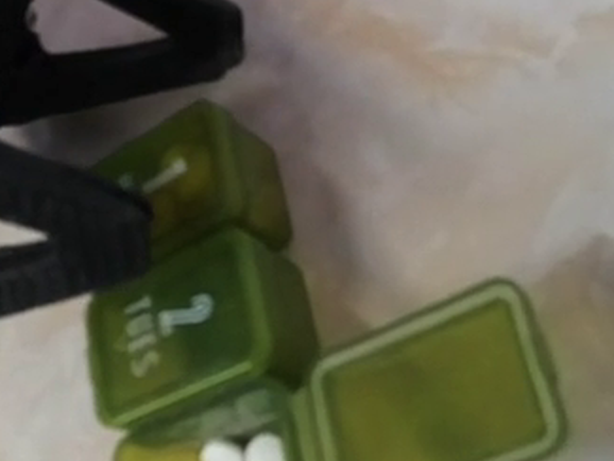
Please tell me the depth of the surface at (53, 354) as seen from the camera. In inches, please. 8.9 in
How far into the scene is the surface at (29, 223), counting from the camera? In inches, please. 6.0 in
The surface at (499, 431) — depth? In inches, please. 5.5 in
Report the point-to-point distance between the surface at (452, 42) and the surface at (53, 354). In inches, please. 4.6 in
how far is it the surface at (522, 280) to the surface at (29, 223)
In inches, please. 3.3 in
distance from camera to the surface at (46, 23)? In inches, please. 10.7 in
